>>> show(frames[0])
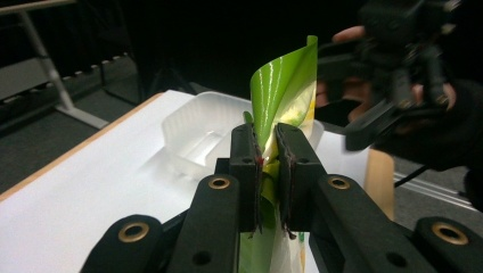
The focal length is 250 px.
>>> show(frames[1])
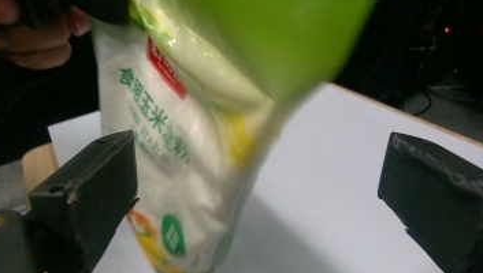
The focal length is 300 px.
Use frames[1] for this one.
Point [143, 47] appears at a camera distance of 0.14m.
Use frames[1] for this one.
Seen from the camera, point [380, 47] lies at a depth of 1.51m.
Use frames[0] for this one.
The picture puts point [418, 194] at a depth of 1.23m.
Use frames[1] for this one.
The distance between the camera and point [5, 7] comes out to 0.15m.
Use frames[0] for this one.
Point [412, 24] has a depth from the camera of 0.19m.
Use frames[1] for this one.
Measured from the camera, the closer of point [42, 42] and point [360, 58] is point [42, 42].
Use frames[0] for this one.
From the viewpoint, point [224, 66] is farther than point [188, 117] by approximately 0.88m.
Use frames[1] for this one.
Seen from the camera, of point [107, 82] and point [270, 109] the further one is point [107, 82].
